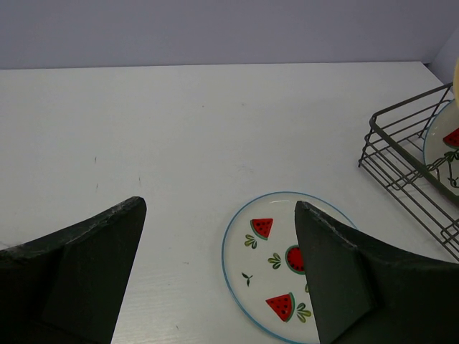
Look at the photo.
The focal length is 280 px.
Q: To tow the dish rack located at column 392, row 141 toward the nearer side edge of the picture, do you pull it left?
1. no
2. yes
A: 1
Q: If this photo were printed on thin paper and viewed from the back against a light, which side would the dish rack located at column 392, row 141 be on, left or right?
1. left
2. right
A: 1
